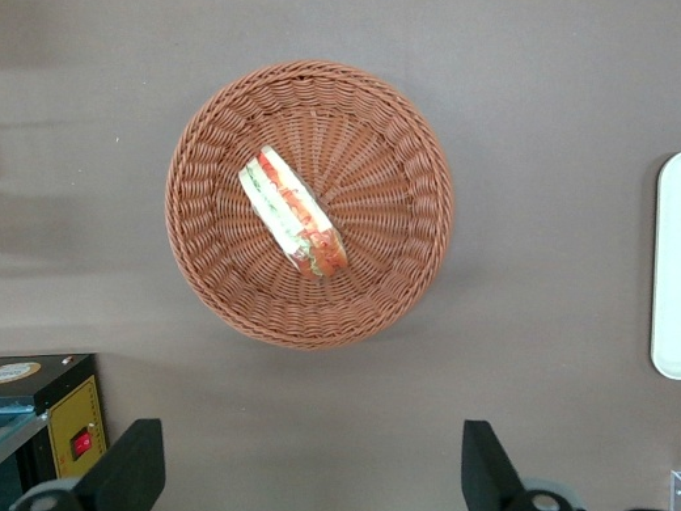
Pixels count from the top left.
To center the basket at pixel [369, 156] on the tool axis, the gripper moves 31 millimetres right and 103 millimetres up.
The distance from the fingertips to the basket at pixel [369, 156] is 420 millimetres.
